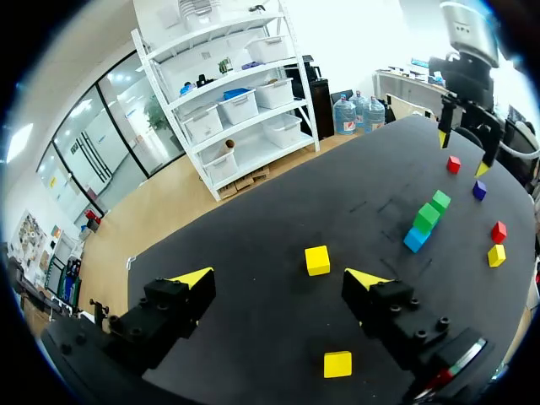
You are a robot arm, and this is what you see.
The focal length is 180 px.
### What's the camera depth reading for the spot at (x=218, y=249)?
About 305 millimeters.

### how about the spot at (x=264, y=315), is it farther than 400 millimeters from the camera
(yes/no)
No.

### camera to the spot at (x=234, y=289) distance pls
About 246 millimeters.

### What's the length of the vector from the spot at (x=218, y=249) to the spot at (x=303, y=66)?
About 1492 millimeters.

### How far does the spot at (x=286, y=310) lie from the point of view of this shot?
About 209 millimeters.

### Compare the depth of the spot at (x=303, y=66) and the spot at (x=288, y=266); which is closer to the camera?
The spot at (x=288, y=266).

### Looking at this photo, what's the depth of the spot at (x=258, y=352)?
About 174 millimeters.

